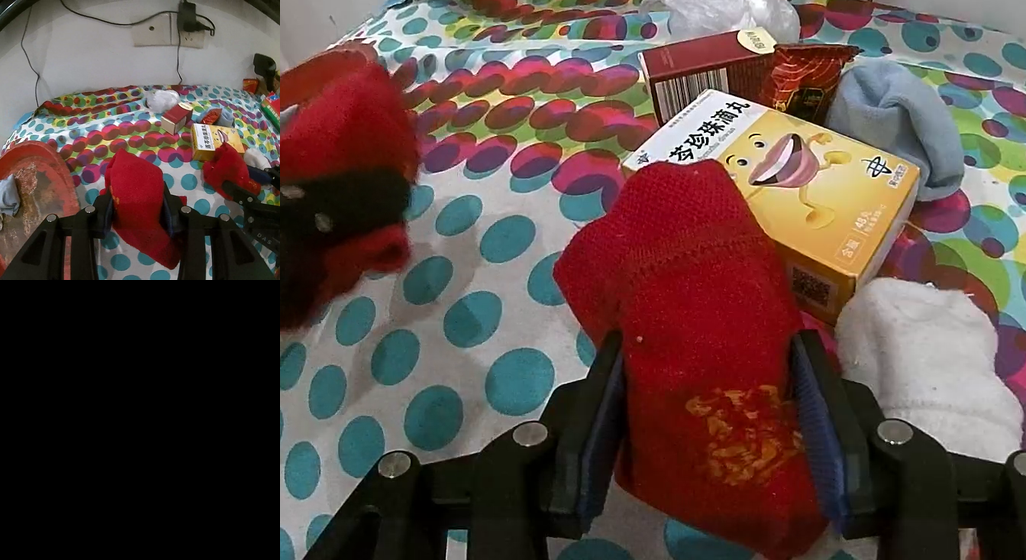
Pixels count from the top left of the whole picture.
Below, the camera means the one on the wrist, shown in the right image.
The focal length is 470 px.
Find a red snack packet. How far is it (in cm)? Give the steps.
Pixel: (809, 77)
Opposite edges: (772, 63), (837, 86)
Apparent size = sqrt((837 - 772)^2 + (86 - 63)^2) = 69 px
True size: about 2.3 cm
Depth = focal length * true size / apparent size = 470 * 2.3 / 69 = 15.7 cm
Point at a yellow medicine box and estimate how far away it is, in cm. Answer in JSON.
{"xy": [789, 188], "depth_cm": 13.7}
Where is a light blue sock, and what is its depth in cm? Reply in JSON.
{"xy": [896, 119], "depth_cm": 13.8}
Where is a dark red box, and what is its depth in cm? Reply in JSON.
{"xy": [707, 73], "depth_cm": 19.4}
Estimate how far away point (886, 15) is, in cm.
26.3
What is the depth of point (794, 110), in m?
0.161
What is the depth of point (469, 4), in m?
0.356
